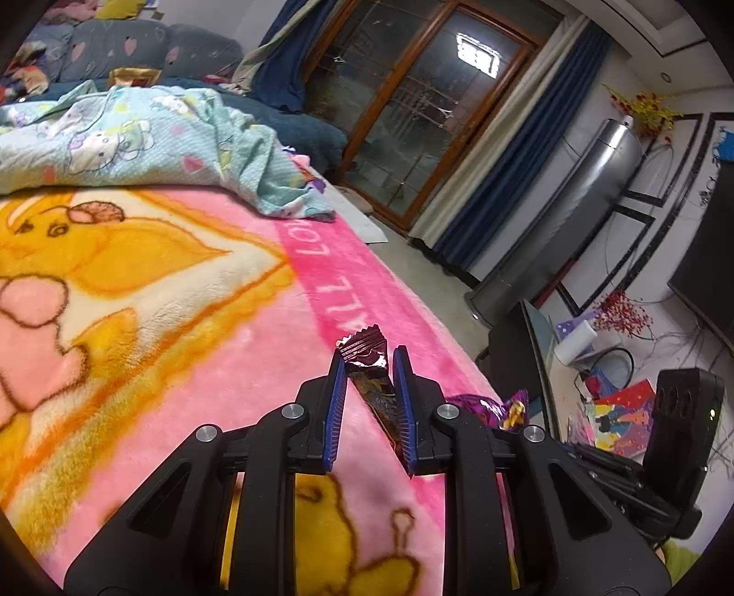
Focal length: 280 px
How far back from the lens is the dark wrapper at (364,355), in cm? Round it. roughly 12 cm
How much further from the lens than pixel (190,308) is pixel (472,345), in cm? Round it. roughly 138 cm
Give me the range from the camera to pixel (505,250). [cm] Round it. roughly 201 cm
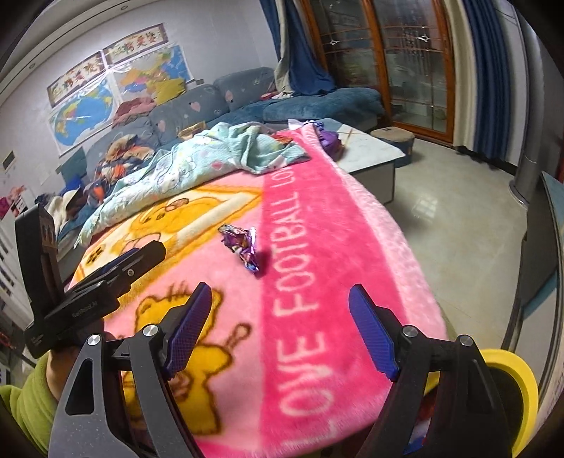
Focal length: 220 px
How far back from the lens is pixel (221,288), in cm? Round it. roughly 28 cm
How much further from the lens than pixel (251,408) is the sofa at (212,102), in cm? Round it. roughly 208 cm
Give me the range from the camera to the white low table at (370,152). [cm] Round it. roughly 77 cm
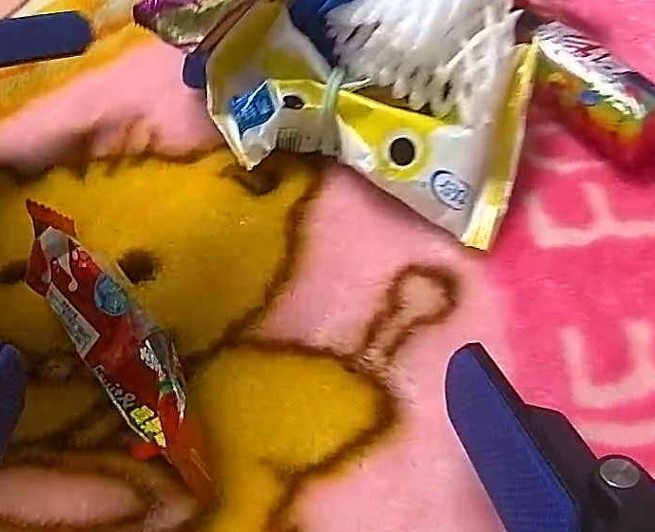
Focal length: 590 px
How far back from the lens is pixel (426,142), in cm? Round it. roughly 17 cm
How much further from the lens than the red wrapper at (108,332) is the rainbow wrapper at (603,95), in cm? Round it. roughly 4 cm
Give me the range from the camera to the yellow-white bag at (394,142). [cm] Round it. roughly 18 cm
